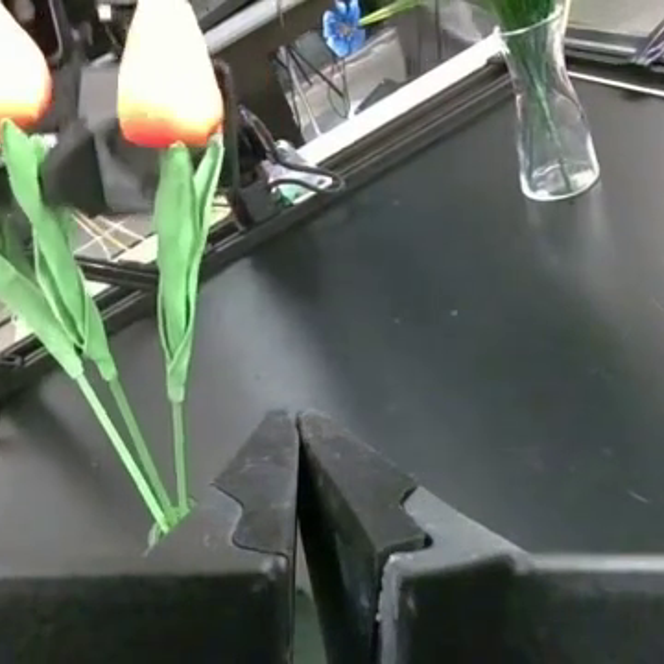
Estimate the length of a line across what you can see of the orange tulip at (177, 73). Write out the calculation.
Actual size ≈ 2.7 cm
Endpoints: (118, 73), (214, 73)
Apparent size = 214 − 118 = 96 px
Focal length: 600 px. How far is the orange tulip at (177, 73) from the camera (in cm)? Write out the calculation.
Depth = focal length × actual size / apparent size = 600 × 2.7 / 96 = 16.9 cm
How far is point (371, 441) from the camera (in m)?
0.403
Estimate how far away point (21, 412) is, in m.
0.647
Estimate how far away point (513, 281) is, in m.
0.452
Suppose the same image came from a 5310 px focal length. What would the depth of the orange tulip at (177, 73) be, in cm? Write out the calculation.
Depth = focal length × actual size / apparent size = 5310 × 2.7 / 96 = 149.3 cm
